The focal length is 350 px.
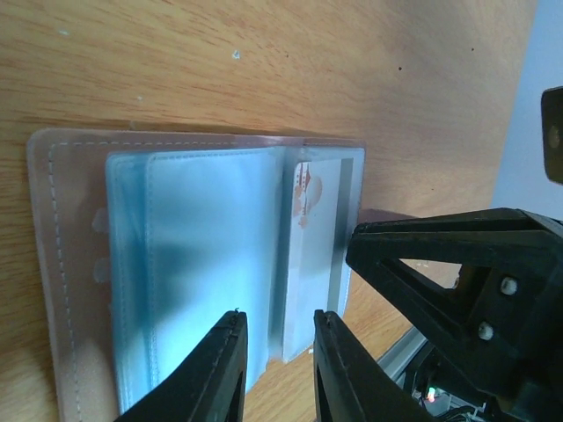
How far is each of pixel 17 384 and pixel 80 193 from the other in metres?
0.049

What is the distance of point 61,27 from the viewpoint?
75mm

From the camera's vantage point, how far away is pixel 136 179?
8.5 centimetres

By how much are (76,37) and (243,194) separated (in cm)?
6.2

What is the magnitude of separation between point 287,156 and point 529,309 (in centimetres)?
10.5

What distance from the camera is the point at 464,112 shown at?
35.1 centimetres

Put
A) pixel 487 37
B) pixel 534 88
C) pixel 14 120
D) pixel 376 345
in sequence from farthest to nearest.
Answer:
pixel 534 88
pixel 487 37
pixel 376 345
pixel 14 120

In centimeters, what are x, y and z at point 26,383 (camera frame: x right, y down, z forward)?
(-6.2, 4.3, 8.5)

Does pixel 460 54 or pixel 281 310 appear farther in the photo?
pixel 460 54

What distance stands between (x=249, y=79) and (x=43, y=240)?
8.0 cm

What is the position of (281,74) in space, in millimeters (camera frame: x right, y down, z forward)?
(1, -52, 132)

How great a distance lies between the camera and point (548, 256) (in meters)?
0.119

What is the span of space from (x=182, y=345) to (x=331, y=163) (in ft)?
0.301

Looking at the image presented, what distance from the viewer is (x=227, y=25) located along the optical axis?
0.109m

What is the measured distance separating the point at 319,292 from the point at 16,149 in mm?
128

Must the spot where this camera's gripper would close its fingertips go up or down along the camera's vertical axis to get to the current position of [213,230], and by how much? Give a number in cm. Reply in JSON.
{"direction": "up", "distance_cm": 2.7}

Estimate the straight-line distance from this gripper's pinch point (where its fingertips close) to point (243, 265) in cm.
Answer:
3.3

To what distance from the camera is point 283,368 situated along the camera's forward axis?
0.586ft

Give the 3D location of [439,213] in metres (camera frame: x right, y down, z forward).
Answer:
(0.166, 0.005, 0.354)

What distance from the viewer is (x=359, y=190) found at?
0.175 meters

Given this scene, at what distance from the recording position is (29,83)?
0.240 ft

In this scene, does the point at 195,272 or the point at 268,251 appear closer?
the point at 195,272

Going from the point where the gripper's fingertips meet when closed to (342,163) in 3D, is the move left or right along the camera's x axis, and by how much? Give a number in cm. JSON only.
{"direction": "right", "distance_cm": 2.8}

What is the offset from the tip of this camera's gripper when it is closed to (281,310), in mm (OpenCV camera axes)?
(1, 9, 48)

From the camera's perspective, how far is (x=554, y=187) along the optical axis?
589 millimetres

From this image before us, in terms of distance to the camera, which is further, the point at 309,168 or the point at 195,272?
the point at 309,168

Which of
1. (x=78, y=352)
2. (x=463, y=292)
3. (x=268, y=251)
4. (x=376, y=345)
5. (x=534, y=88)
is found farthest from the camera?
(x=534, y=88)
